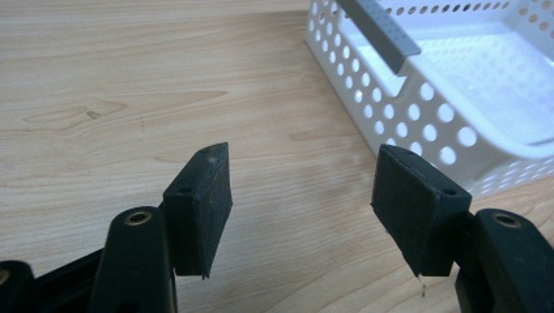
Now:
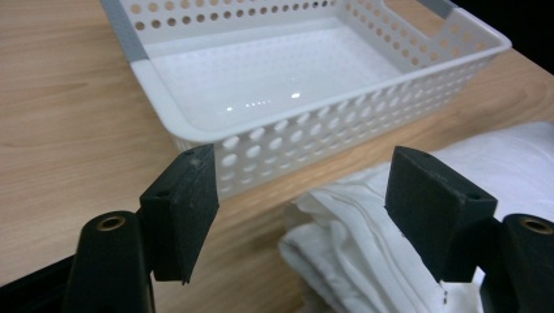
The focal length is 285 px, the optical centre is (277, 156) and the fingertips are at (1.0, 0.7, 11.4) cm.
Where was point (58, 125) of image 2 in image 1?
[203, 140]
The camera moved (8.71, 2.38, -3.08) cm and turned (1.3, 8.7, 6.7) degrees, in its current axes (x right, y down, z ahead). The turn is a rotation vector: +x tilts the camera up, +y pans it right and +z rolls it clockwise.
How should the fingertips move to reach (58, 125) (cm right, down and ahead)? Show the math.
In image 1: (203, 140)
Lens distortion: small
With the camera's turn undone = (203, 140) rotated by (-1.3, -8.7, -6.7) degrees = (154, 158)
Disparity in x = 154 − 58 = 96 px
Pixels from centre = 154 − 277 = -123 px
Depth = (focal length × move right − pixels from centre × move ahead) ÷ disparity = (285 × 8.71 − (-123) × (-3.08)) ÷ 96 = (2482.35 − 378.84) ÷ 96 = 2103.51 ÷ 96 = 21.9 cm
Right of the camera ≈ -17.1 cm
Down from the camera ≈ -2.4 cm
From the fingertips = (right, down, depth) − fingertips = (-17.1, -2.4, 21.9) − (1.0, 0.7, 11.4) = (-18.1, -3.1, 10.5) cm
Between the fingers? no
